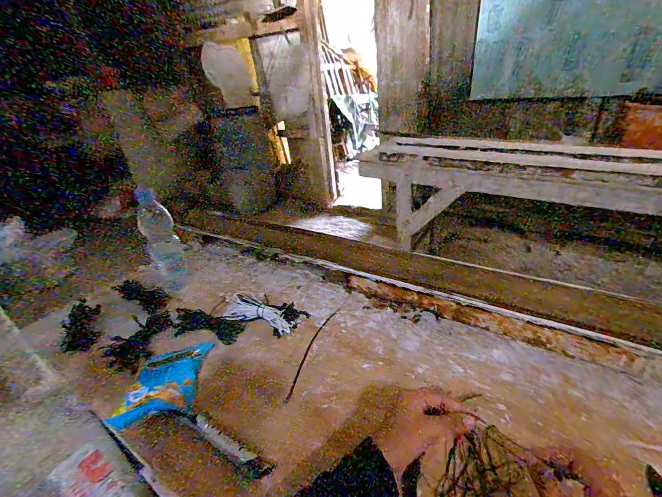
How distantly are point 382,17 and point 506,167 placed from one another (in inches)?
58.13

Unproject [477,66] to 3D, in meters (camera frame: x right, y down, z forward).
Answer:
(0.902, -1.107, 2.020)

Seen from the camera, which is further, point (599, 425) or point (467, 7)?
point (467, 7)

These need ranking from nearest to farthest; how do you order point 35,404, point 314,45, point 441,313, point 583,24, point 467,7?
point 35,404
point 441,313
point 583,24
point 467,7
point 314,45

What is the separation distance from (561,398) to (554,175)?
1.028 meters

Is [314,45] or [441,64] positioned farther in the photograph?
[314,45]

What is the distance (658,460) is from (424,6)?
85.78 inches

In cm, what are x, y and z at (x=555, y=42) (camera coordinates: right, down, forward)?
(117.8, -107.5, 173.1)

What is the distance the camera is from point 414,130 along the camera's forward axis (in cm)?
220.7

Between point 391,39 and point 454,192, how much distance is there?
1.286 meters

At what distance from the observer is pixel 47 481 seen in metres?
0.357

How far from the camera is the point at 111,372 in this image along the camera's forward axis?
18.64 inches

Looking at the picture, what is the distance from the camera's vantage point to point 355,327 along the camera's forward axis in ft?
2.001

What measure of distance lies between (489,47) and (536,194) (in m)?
1.216

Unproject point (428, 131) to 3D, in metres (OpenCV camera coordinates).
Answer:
(0.663, -0.785, 2.218)

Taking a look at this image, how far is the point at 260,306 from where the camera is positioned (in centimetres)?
62.8

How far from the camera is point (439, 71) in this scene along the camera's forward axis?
2112mm

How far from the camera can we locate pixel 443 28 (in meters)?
1.995

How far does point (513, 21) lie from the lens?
1.811 meters

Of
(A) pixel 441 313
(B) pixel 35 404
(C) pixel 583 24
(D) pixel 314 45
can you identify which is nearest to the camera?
(B) pixel 35 404

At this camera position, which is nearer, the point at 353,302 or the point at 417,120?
the point at 353,302

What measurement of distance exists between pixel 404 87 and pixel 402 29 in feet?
1.038

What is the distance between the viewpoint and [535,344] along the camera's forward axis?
1.691 feet
